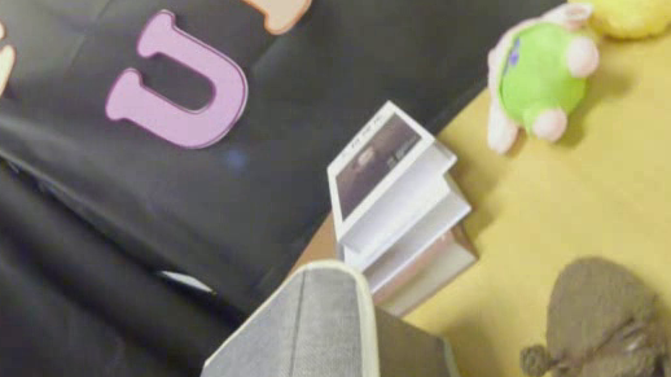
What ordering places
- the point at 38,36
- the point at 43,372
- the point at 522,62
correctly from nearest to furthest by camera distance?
the point at 522,62 < the point at 43,372 < the point at 38,36

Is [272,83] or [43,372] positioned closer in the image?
[43,372]

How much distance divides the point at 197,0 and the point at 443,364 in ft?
2.84

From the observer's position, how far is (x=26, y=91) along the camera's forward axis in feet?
2.90

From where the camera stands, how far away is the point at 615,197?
33.9cm

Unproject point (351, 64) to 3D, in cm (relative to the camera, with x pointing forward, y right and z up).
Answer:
(84.8, 3.2, 29.7)

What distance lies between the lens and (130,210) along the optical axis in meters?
1.04

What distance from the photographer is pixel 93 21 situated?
0.80 m

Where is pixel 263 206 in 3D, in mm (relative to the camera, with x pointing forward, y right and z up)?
(1045, -178, -49)

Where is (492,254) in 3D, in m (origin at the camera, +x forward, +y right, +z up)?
(0.434, 0.171, -0.078)

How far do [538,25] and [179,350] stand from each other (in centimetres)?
100.6

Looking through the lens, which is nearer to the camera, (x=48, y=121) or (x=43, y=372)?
(x=43, y=372)

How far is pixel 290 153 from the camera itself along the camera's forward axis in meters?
0.97

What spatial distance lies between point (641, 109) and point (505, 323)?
303mm

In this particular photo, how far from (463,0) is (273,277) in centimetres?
93.0

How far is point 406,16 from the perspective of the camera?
0.78 m

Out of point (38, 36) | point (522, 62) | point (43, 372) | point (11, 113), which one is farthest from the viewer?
point (11, 113)

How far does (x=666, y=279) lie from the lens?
0.25 meters

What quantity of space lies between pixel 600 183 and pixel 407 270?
9.47 inches

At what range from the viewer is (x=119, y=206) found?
1.04 metres

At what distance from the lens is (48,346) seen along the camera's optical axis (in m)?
0.64

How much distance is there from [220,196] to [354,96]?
43.1 centimetres
